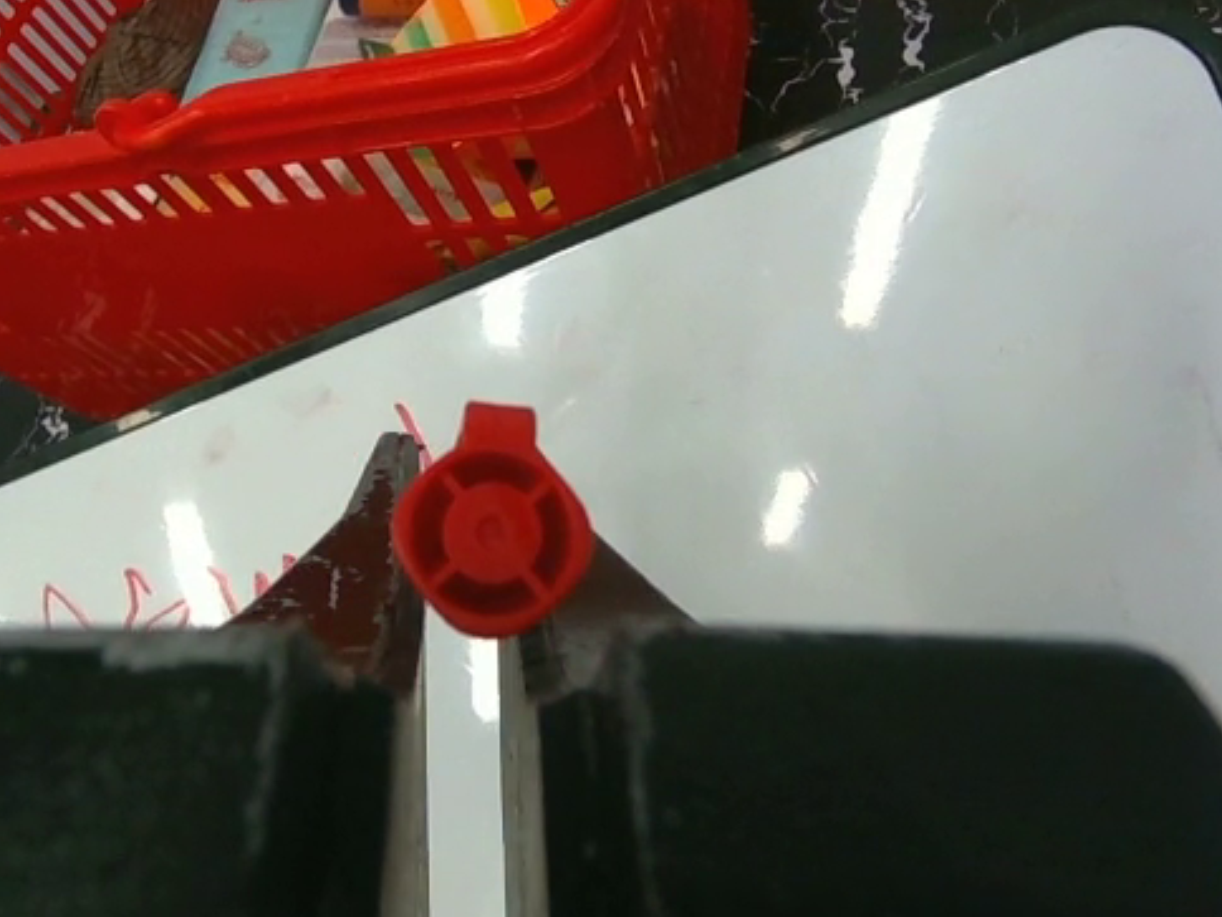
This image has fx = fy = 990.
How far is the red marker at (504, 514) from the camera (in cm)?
7.6
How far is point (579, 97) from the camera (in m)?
0.245
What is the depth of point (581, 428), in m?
0.243
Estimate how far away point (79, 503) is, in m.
0.287
